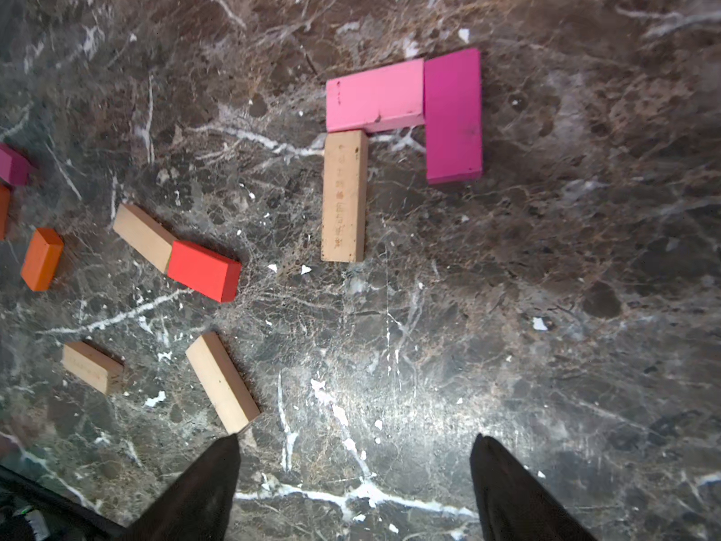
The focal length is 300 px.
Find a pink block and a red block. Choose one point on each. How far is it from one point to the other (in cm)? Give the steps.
Pink block: pixel (454, 93), depth ~ 16.3 cm
Red block: pixel (201, 269), depth ~ 23.7 cm
Difference in the image plane ~ 19.3 cm
Depth difference = 23.7 - 16.3 = 7.4 cm
Total distance = sqrt(difference in the image plane**2 + depth difference**2) = sqrt(19.3**2 + 7.4**2) = 20.7 cm
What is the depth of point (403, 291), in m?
0.19
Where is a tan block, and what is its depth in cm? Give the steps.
Pixel: (345, 151)
Edges: (323, 195), (365, 196)
Span in the image = sqrt((365 - 323)**2 + (196 - 195)**2) = 42 px
Physical span ~ 2.7 cm
Distance from the camera = focal length * physical span / span in the image = 300 * 2.7 / 42 = 19.3 cm
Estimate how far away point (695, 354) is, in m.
0.14
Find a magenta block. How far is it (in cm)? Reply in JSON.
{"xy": [3, 160], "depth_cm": 34.1}
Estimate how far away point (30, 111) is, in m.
0.34
